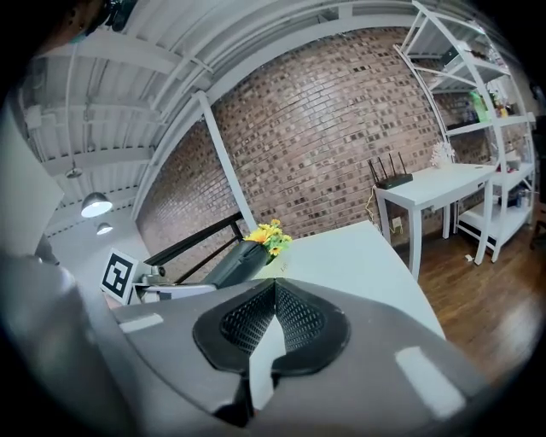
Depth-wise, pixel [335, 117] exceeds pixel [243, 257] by 710 mm.
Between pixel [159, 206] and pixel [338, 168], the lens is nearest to pixel [338, 168].
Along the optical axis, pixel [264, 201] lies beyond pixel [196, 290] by 1218 mm.
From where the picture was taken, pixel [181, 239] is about 2283 mm away.
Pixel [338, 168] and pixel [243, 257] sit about 1131 mm from each other.
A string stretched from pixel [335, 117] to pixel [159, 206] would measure 3483 mm.
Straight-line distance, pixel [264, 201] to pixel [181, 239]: 2124 mm.
